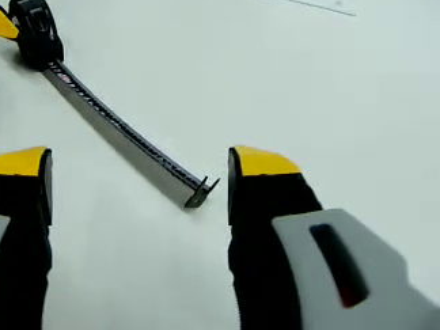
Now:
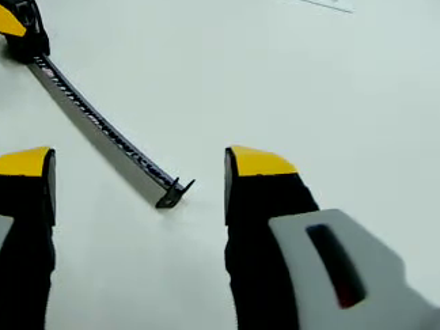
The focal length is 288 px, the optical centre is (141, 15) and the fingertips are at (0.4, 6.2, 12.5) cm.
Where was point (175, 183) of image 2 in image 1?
[202, 184]
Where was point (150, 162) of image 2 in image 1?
[174, 163]
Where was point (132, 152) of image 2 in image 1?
[156, 155]
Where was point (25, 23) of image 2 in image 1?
[37, 29]
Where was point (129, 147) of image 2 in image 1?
[153, 150]
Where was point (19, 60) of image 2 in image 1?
[33, 66]
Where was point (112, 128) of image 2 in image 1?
[134, 132]
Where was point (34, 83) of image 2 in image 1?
[50, 89]
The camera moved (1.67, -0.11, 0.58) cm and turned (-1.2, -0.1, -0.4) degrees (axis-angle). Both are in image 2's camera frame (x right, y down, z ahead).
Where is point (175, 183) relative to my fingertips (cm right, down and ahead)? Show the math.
Match in image 1: (202, 184)
Lens distortion: too large to triangulate
Estimated depth: about 14.8 cm
Right of the camera: about 2.0 cm
Down from the camera: about 9.9 cm
Offset = (right, down, depth) - fingertips = (2.0, 9.9, 14.8) - (0.4, 6.2, 12.5) = (1.6, 3.7, 2.3) cm
Between the fingers? no
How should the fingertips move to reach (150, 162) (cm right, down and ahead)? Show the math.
Match in image 1: (174, 163)
Lens distortion: too large to triangulate
Estimated depth: about 18.6 cm
Right of the camera: about 0.6 cm
Down from the camera: about 10.5 cm
Offset = (right, down, depth) - fingertips = (0.6, 10.5, 18.6) - (0.4, 6.2, 12.5) = (0.2, 4.3, 6.1) cm
Between the fingers? no
